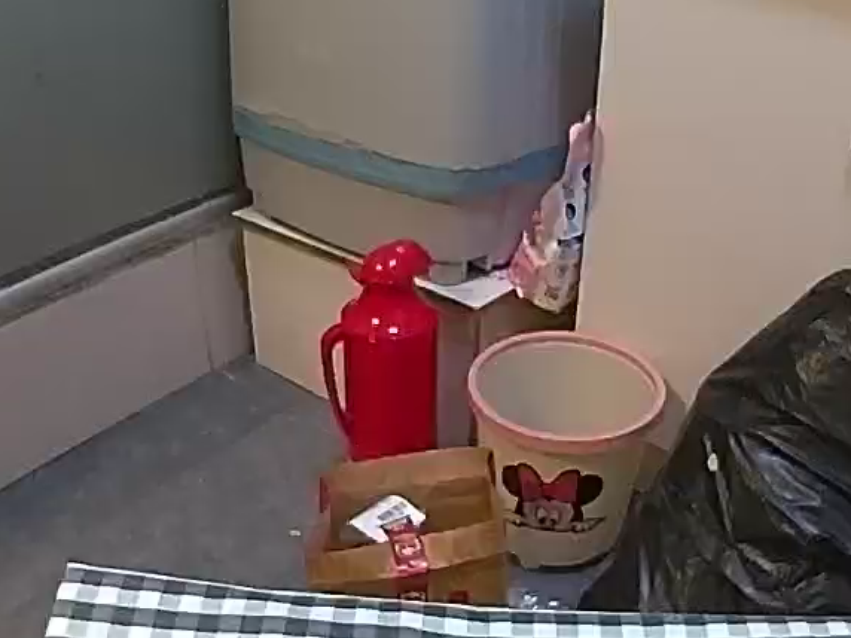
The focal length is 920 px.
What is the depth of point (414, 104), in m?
1.044
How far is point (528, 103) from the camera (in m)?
1.061
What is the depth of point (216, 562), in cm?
115.8
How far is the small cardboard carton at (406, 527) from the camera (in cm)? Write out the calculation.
Physical size ≈ 17.8 cm
Opposite edges: (316, 527), (503, 527)
Apparent size = 503 - 316 = 187 px
Distance from the camera = focal length · physical size / apparent size = 920 · 17.8 / 187 = 87.6 cm
